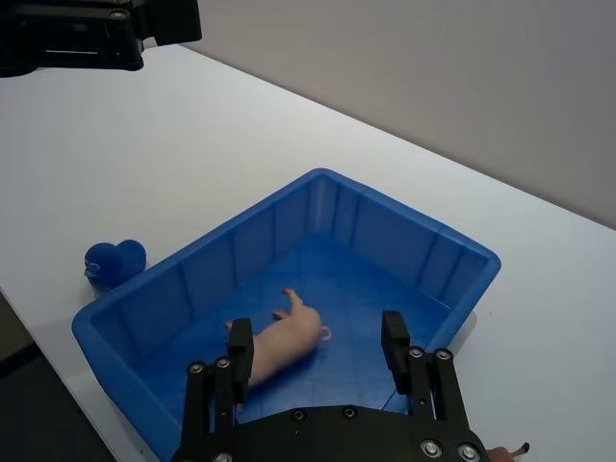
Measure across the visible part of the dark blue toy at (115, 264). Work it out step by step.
True size ≈ 4.7 cm
Endpoints: (86, 268), (145, 262)
Apparent size = √((145 - 86)² + (268 - 262)²) = 59 px
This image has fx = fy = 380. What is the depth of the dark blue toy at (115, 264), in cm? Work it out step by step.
Distance from the camera = focal length × true size / apparent size = 380 × 4.7 / 59 = 30.3 cm
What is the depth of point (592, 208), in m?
0.45
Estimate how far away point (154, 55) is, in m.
0.77
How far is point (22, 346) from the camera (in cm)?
98.6
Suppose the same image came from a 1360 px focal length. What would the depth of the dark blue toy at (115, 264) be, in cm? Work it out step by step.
Distance from the camera = focal length × true size / apparent size = 1360 × 4.7 / 59 = 108.3 cm
